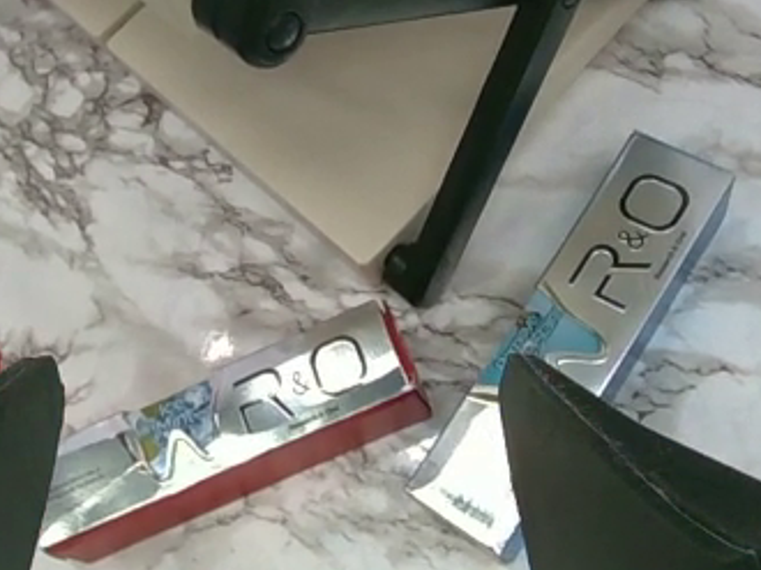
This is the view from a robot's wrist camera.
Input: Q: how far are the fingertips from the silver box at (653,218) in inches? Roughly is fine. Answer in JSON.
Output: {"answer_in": 11}
